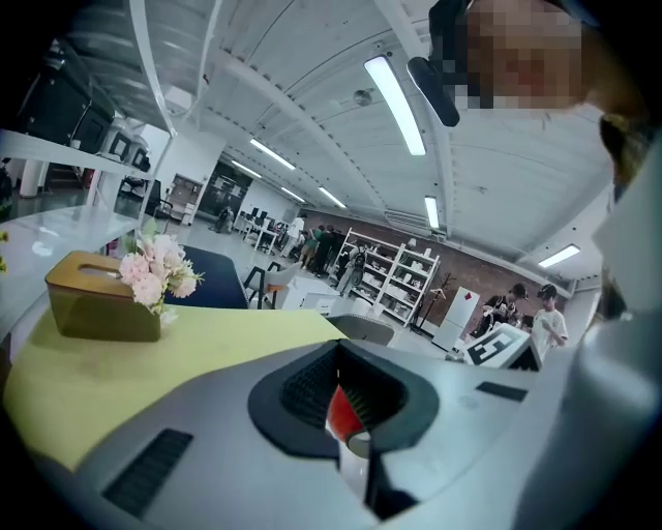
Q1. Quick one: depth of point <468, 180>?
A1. Approximately 1.78m.

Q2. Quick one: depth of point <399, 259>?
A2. Approximately 4.05m.

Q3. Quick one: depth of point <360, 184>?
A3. Approximately 3.39m.

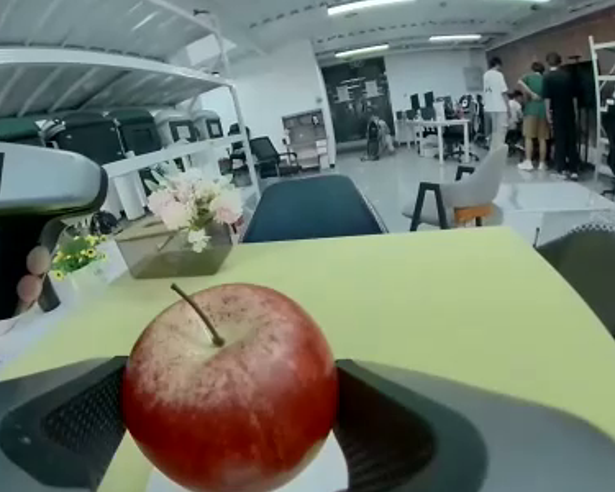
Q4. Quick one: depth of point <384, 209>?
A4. Approximately 2.90m.

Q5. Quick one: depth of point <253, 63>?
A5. Approximately 4.36m.

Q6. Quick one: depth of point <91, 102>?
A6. Approximately 0.87m.

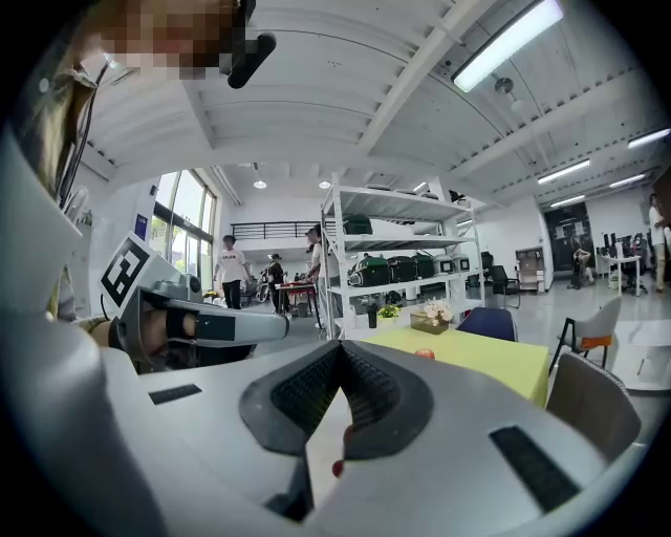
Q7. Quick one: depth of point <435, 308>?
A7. Approximately 0.76m.

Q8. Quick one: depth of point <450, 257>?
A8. Approximately 1.73m.

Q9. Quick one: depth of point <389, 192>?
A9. Approximately 1.37m.

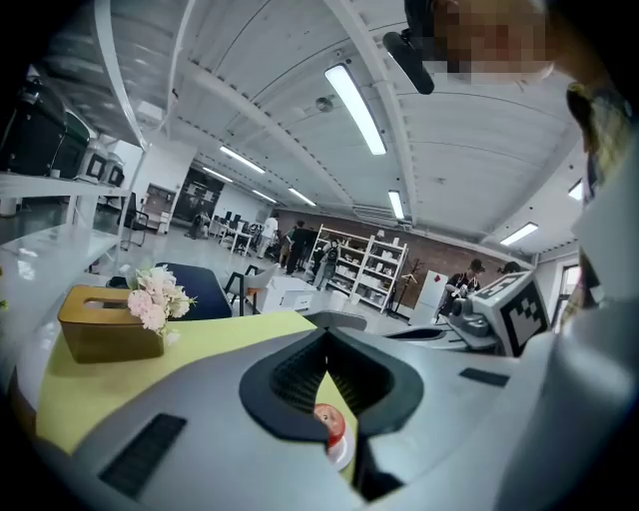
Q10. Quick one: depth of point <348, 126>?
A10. Approximately 1.75m.

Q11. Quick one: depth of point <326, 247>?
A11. Approximately 4.06m.

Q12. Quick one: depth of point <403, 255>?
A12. Approximately 3.72m.

